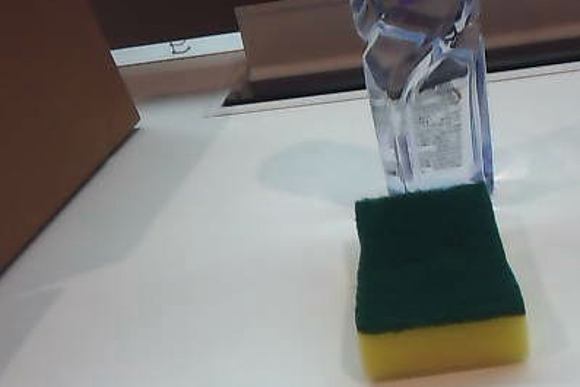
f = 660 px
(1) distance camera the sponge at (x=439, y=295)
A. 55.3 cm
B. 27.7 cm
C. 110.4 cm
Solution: B.
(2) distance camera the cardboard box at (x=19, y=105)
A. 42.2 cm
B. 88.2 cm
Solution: A.
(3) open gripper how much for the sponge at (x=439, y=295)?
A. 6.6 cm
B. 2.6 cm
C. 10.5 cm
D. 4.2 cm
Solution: A.
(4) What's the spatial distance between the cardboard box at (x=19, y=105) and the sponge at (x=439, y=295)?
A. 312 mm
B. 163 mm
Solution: A.
